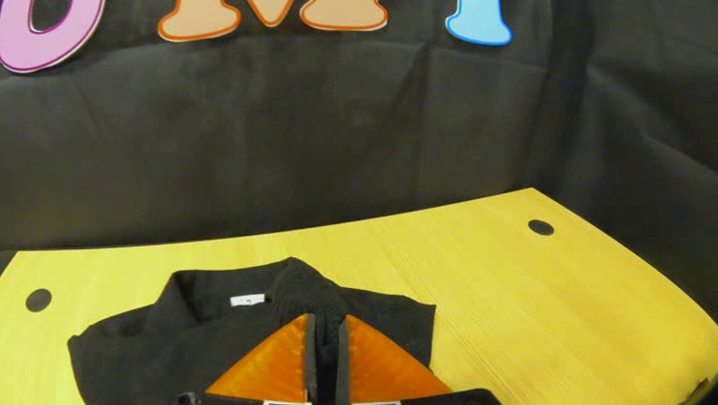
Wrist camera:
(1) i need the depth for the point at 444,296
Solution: 35.6 centimeters
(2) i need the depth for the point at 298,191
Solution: 46.4 centimeters
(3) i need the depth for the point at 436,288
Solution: 37.1 centimeters
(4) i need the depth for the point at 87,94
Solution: 28.1 centimeters
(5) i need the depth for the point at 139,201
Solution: 38.9 centimeters
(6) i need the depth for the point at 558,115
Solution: 54.0 centimeters
